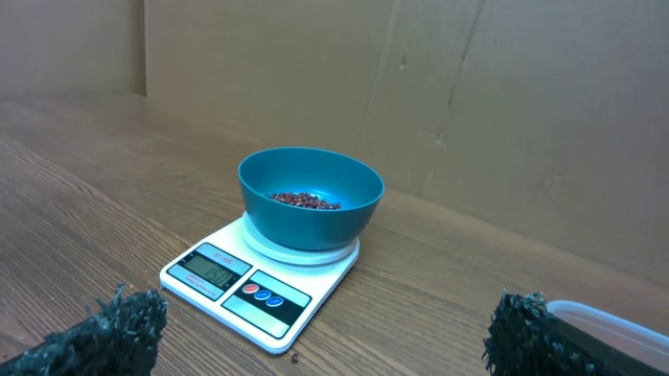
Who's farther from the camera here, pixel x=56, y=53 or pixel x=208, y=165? pixel x=56, y=53
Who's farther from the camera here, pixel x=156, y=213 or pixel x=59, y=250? pixel x=156, y=213
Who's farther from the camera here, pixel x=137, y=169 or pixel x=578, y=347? pixel x=137, y=169
